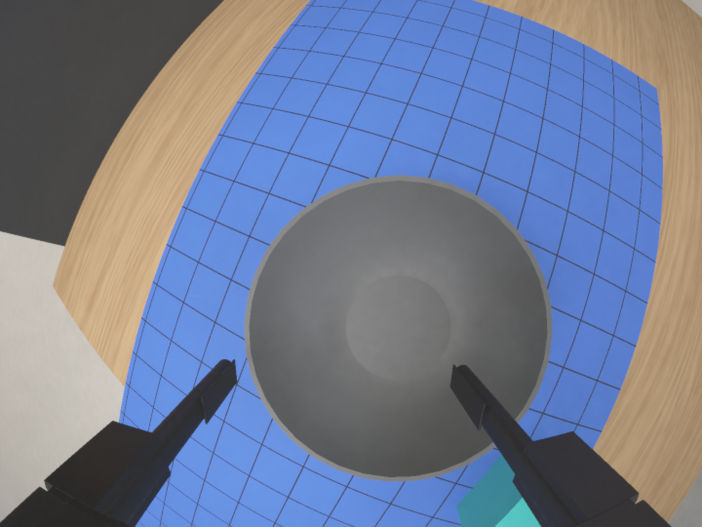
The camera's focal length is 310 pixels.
Operator: From where the camera is, is the point at 149,157 the more distant one compared to the bowl at 395,325?
Robot: Yep.
Operator: Which one is closer up, the point at 191,20 or the cube at 495,502?
Robot: The cube at 495,502.
Operator: What's the camera's distance to the point at 279,413?
Robot: Approximately 14.7 centimetres.
